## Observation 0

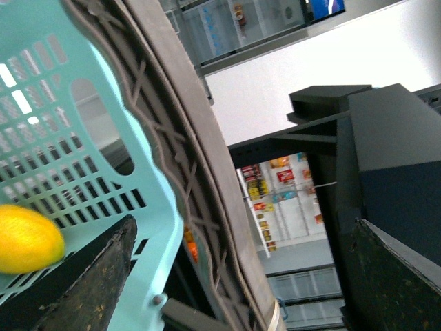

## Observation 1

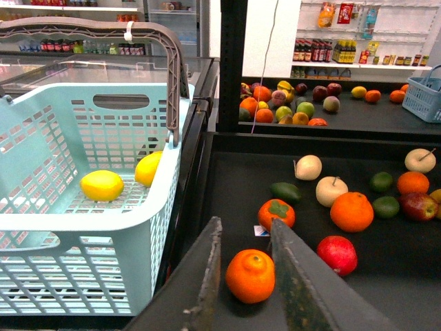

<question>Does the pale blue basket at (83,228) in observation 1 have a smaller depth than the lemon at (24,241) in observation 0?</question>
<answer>yes</answer>
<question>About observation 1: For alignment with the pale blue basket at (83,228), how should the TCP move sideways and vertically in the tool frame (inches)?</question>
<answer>left: 4.1 inches, down: 2.4 inches</answer>
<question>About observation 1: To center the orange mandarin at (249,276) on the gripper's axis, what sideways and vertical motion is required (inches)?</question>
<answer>right: 1.7 inches, down: 13.3 inches</answer>
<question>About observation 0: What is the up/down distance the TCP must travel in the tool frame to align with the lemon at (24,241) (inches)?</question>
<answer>down: 4.9 inches</answer>
